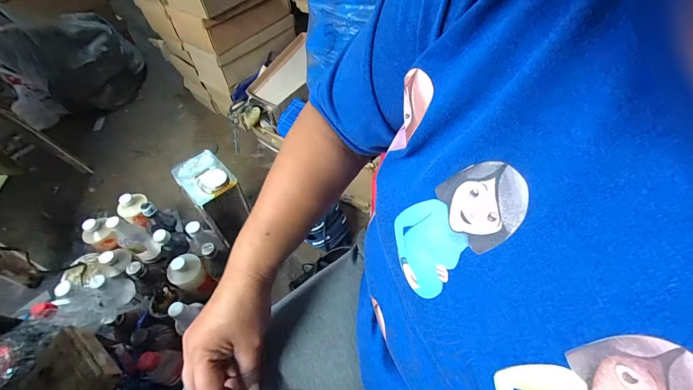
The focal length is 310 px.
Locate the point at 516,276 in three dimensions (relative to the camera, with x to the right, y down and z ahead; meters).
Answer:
(0.085, 0.041, 0.153)

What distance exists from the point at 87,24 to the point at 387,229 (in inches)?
59.20

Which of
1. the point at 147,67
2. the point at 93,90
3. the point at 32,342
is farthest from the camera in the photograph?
the point at 147,67

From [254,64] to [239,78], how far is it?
7.2 centimetres

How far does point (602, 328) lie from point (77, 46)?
1.61m

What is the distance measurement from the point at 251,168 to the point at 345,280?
0.77m

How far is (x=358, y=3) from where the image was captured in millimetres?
623

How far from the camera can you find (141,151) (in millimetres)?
1109

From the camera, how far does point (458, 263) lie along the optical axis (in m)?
0.17

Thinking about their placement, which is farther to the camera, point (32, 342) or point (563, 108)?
point (32, 342)

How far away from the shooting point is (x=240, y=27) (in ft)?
3.00

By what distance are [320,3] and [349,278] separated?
2.006 feet

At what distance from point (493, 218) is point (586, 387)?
0.08 meters

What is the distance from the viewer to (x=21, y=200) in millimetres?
1012

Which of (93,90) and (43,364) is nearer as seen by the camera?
(43,364)

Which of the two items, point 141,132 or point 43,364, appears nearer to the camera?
point 43,364

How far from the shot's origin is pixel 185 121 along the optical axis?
116.5 cm

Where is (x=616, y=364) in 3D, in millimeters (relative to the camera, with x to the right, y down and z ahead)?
(109, 68, 124)

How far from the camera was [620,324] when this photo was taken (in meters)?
0.12

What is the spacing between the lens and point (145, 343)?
60.0cm

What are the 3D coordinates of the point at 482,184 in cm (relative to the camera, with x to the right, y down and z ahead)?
(7.2, -0.5, 16.3)

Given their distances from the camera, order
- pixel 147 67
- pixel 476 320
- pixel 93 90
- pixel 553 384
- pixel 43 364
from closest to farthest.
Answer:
1. pixel 553 384
2. pixel 476 320
3. pixel 43 364
4. pixel 93 90
5. pixel 147 67

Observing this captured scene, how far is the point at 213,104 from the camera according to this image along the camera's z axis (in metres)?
1.16
